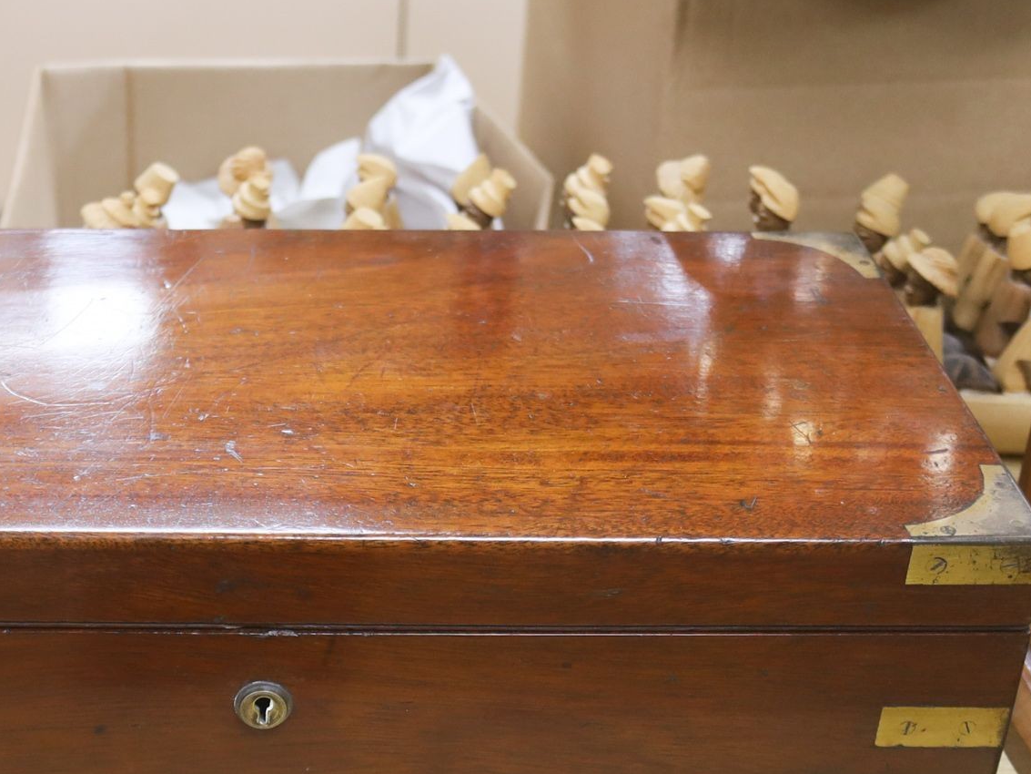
Could you estimate how far the wooden box lid @ 277,443 is from the camera, in mm? Answer: 867 mm
Could you check which is nearer to the camera, the dark wooden box @ 254,522 or the cardboard box @ 211,128? Answer: The dark wooden box
Roughly how far is the cardboard box @ 211,128 from the dark wooden box @ 254,522 in the actual scene, in mm? Answer: 554 mm
